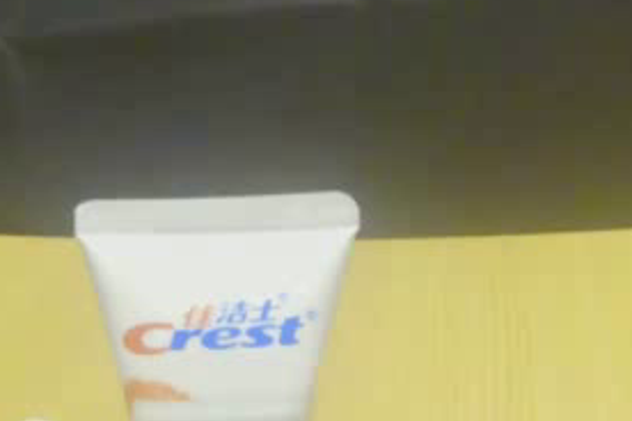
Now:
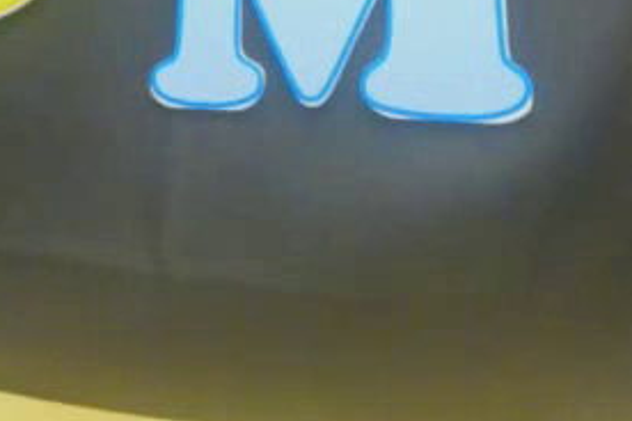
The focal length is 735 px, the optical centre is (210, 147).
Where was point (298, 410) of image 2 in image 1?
[607, 197]
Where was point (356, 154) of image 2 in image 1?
out of view
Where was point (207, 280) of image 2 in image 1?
[456, 20]
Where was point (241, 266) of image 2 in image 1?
out of view
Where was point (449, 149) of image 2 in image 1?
out of view
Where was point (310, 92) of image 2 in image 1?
out of view
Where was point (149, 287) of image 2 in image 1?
[369, 46]
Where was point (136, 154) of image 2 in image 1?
out of view
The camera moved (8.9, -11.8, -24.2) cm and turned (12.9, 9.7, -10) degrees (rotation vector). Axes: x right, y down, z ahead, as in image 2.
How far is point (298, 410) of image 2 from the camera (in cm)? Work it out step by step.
Match in image 1: (607, 197)
Lens distortion: too large to triangulate
Depth ≈ 71.6 cm
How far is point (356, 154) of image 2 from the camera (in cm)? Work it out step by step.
Match in image 1: out of view, so can't triangulate
Depth ≈ 66.1 cm
